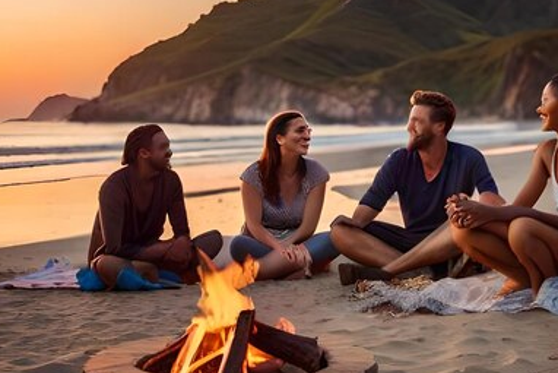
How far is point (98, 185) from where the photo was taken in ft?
75.0

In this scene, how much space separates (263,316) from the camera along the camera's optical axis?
7.92 metres

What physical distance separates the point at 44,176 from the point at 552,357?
21.9m

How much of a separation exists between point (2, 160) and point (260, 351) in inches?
1179

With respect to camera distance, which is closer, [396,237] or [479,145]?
[396,237]

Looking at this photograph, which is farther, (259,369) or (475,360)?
(475,360)

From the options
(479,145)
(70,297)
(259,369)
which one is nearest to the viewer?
(259,369)

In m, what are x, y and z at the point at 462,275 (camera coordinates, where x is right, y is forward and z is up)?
(1.65, 8.54, -0.80)

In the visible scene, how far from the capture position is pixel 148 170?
9144 millimetres

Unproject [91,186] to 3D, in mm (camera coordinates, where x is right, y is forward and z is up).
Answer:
(-4527, 22765, 0)

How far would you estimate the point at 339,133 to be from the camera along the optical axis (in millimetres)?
62124

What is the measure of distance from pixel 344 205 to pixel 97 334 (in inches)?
387

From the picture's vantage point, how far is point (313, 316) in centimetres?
793

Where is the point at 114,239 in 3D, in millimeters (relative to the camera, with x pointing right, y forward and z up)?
(-1615, 9292, -516)

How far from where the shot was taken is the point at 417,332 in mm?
6881

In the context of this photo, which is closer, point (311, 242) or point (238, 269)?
point (238, 269)

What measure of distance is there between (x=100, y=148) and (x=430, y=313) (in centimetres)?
3494

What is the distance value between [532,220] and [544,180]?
0.59 m

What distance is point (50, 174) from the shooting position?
1053 inches

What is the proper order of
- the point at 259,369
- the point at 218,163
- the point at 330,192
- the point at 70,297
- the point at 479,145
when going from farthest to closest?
the point at 479,145 → the point at 218,163 → the point at 330,192 → the point at 70,297 → the point at 259,369

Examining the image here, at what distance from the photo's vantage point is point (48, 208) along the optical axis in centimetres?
1774

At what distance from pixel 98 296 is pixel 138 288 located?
0.42 metres

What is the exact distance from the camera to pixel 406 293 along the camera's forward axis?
7858 millimetres
